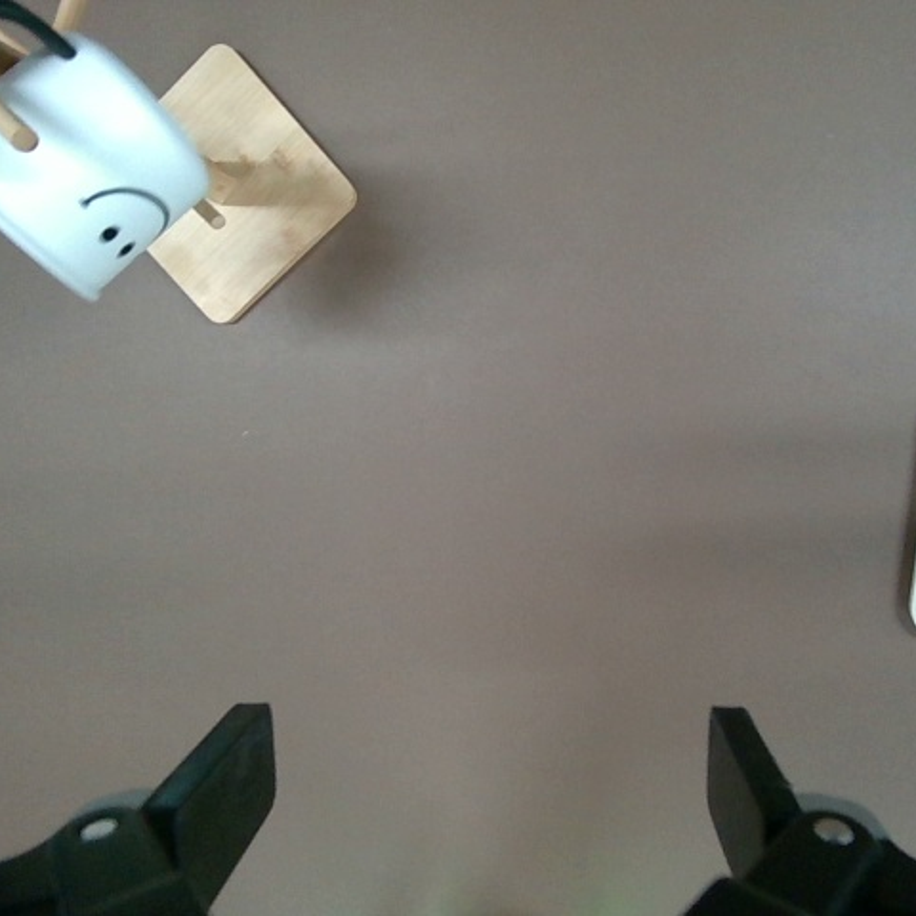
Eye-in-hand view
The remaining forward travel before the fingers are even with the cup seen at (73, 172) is 17.2 cm.
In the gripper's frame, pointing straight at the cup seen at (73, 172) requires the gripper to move up.
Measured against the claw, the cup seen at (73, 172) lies left.
